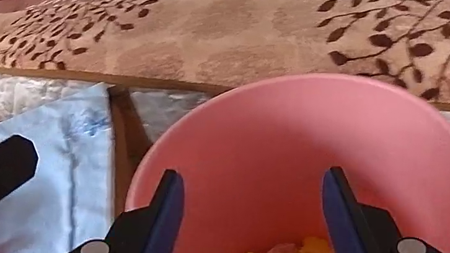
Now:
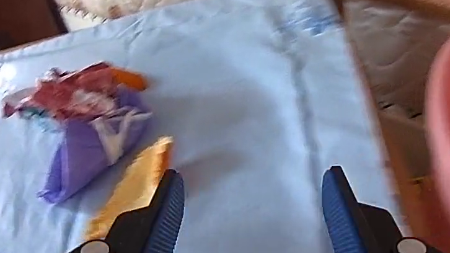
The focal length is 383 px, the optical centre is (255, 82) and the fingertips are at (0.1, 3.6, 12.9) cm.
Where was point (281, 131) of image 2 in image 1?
[58, 216]
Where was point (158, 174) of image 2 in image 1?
out of view
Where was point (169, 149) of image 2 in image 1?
out of view
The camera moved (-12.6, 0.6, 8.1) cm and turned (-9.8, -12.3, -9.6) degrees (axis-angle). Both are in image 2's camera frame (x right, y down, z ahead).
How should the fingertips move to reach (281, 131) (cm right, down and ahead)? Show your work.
In image 1: (58, 216)
Lens distortion: too large to triangulate
Estimated depth: about 23.0 cm
Right of the camera = (x - centre x) * depth / focal length = (281 - 255) * 23.0 / 383 = 1.6 cm
Down from the camera = (y - centre y) * depth / focal length = (131 - 82) * 23.0 / 383 = 2.9 cm
Offset = (right, down, depth) - fingertips = (1.6, 2.9, 23.0) - (0.1, 3.6, 12.9) = (1.5, -0.7, 10.1) cm
If I closed now, would that point be between the fingertips? no
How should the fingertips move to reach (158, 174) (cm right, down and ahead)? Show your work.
In image 1: out of view, so can't triangulate
Estimated depth: about 20.4 cm
Right of the camera: about -5.4 cm
Down from the camera: about 5.1 cm
Offset = (right, down, depth) - fingertips = (-5.4, 5.1, 20.4) - (0.1, 3.6, 12.9) = (-5.5, 1.5, 7.5) cm
If I closed now, would that point be between the fingertips? no
